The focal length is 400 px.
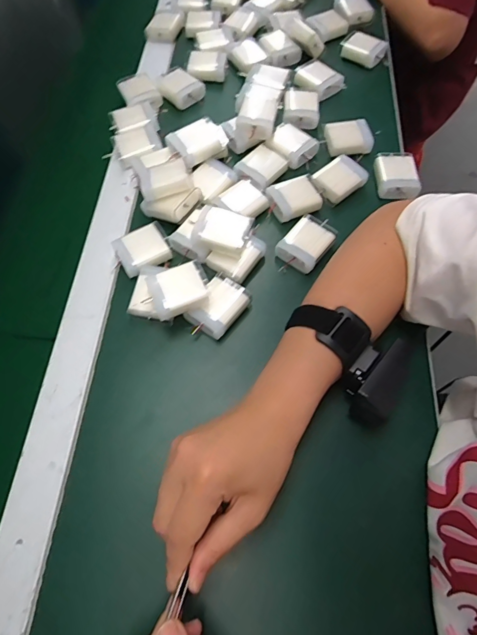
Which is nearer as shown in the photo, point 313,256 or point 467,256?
point 467,256

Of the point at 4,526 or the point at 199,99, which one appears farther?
the point at 199,99

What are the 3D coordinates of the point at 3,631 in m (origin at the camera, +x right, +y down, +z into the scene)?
(-0.160, 0.214, 0.270)

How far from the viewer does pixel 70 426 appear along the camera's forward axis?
33.0 centimetres

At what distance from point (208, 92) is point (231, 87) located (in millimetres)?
33

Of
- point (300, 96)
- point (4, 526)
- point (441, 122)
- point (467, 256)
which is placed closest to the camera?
point (467, 256)

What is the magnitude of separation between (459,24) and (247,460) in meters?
0.641

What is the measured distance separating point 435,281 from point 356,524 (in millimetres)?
201

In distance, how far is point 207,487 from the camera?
23.0 centimetres

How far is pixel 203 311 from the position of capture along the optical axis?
35.4 centimetres

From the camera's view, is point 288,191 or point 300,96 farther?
point 300,96

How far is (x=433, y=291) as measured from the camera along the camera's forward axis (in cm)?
29.9

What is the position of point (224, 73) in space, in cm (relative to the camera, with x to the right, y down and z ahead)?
(-1.9, -31.8, 51.6)

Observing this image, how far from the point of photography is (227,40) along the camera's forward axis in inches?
21.10

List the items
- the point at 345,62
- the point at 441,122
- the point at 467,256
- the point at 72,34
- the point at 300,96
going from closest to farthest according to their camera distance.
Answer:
the point at 467,256
the point at 300,96
the point at 345,62
the point at 441,122
the point at 72,34

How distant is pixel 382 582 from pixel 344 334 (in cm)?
19.0

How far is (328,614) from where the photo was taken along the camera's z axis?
295 mm

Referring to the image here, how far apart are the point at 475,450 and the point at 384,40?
53.1 centimetres

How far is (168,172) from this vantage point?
40.1 cm

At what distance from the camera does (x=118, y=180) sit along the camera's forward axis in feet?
1.470

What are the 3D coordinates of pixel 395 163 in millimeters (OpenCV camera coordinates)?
(174, -171, 439)

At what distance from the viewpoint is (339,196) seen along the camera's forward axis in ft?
1.381

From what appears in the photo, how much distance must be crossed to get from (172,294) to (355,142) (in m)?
0.286
